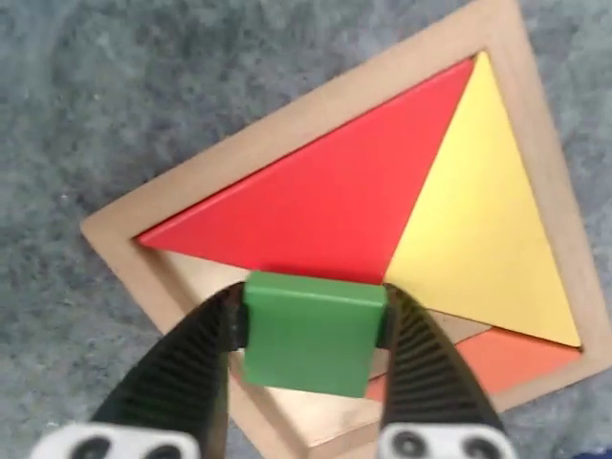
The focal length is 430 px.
At what distance from the camera does the green square at 313,327 appear in centimeters? Return JSON. Answer: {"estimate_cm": 11.7}
Give your best guess for how wide the green square at 313,327 is. Measure in centimeters. Return JSON. Answer: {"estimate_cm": 3.5}
